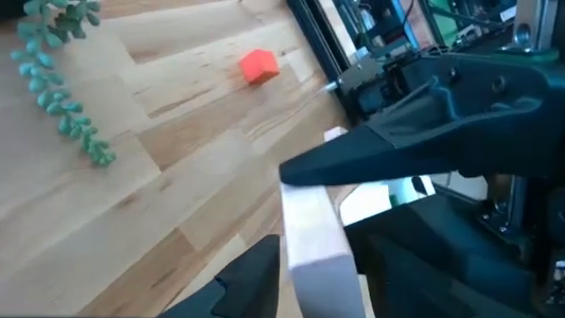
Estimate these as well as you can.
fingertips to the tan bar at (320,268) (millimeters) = 28
